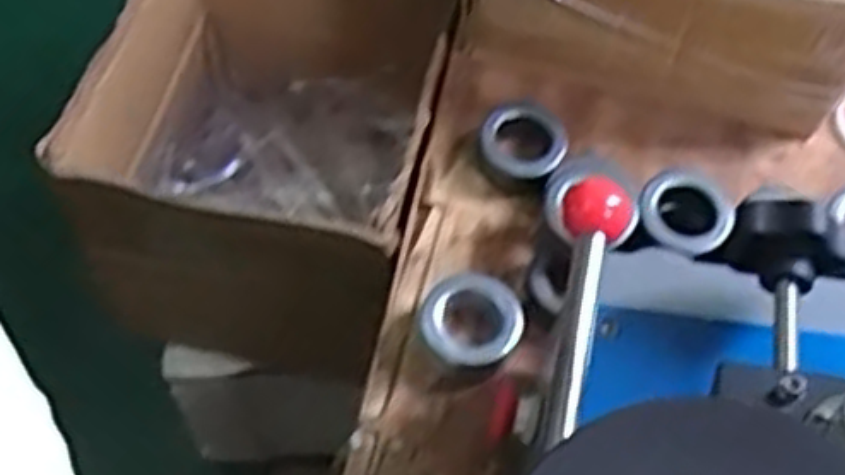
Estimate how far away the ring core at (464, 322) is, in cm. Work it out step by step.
Endpoints: (416, 322), (525, 322)
Actual size: about 7.8 cm
Size in pixels = 525 - 416 = 109 px
Focal length: about 1070 px
Distance from the camera = focal length * actual size / size in pixels = 1070 * 7.8 / 109 = 76.6 cm
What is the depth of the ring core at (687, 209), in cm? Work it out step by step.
Endpoints: (639, 213), (735, 213)
Actual size: about 7.0 cm
Size in pixels = 735 - 639 = 96 px
Distance from the camera = focal length * actual size / size in pixels = 1070 * 7.0 / 96 = 78.0 cm
